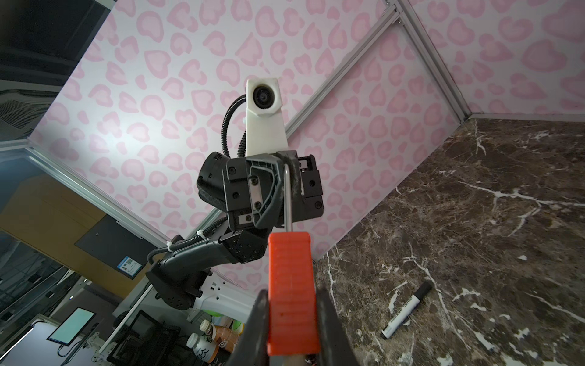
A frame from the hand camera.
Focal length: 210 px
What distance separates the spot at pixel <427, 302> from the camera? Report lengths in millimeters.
416 millimeters.
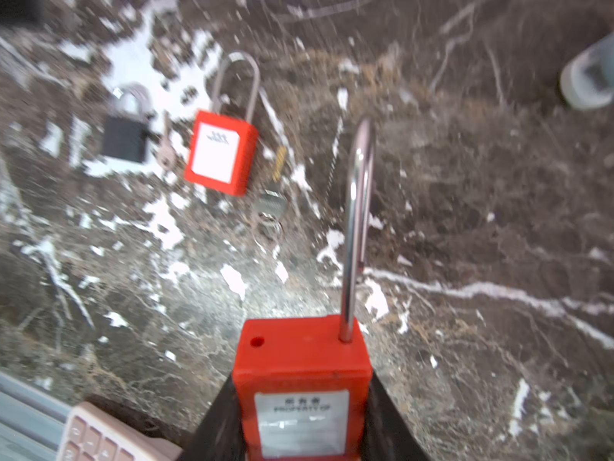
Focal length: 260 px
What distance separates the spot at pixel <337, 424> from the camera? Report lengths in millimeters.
75 millimeters.
